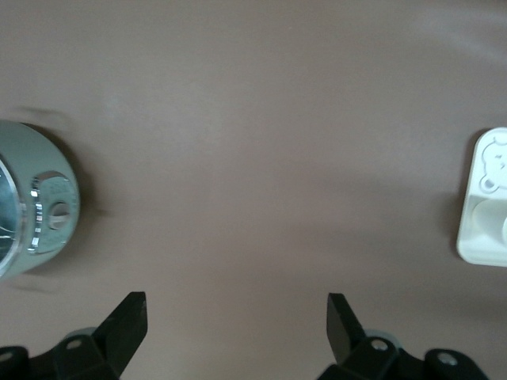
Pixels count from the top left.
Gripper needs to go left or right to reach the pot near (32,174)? Left.
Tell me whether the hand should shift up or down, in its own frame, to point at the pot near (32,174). Up.
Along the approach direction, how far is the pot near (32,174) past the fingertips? About 254mm.
